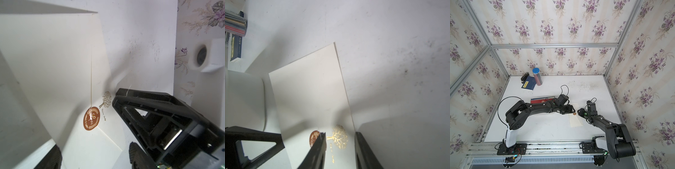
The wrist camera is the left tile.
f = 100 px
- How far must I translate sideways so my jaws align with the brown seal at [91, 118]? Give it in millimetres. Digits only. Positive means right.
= -9
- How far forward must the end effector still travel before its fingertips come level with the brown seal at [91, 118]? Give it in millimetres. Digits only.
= 44
